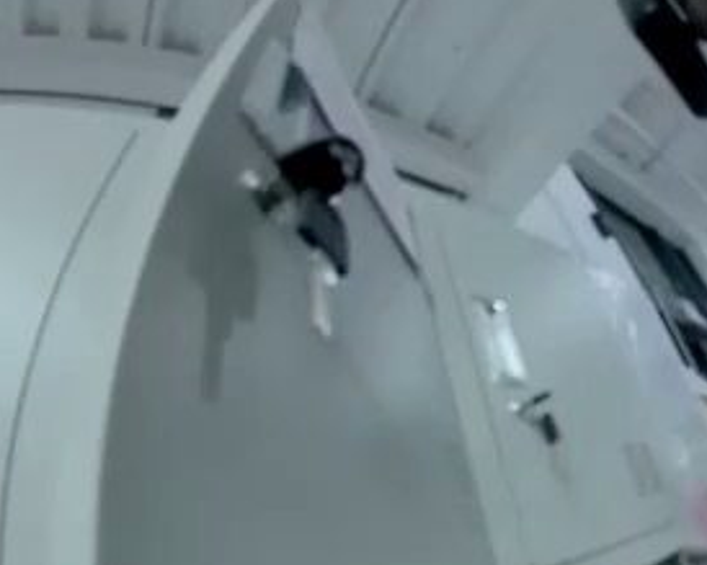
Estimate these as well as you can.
depth from camera for the spot at pixel column 641, row 161
Report lengths in centimeters. No need to be exact. Roughly 392 cm from the viewpoint.
Tell me which of the spot at pixel column 594, row 117 and the spot at pixel column 458, row 163 is more distant from the lens. I'd go with the spot at pixel column 458, row 163.
How far does the camera sit from the spot at pixel column 607, row 101 (centimeters)? No need to be exact. It's roughly 116 cm from the lens.
Which one's further back, the spot at pixel column 473, row 308 or the spot at pixel column 648, row 334? Farther: the spot at pixel column 648, row 334
Find the distance between the spot at pixel column 594, row 117 and the spot at pixel column 473, row 308. Report lengths in centimeters. No need to be exact. It's about 125 cm.
What is the true 3D distance from the spot at pixel column 607, row 101 to the spot at pixel column 641, row 161 (centimeters)? No need to be exact. Best guess: 382 cm.
What depth would a depth sensor at the camera report for the spot at pixel column 625, row 63 (centimeters)? No need to be exact. Roughly 106 cm.
For the log: distance between the spot at pixel column 625, row 63 and the spot at pixel column 648, row 334 (centimeters)? No need to be exact. I'd say 93 cm.
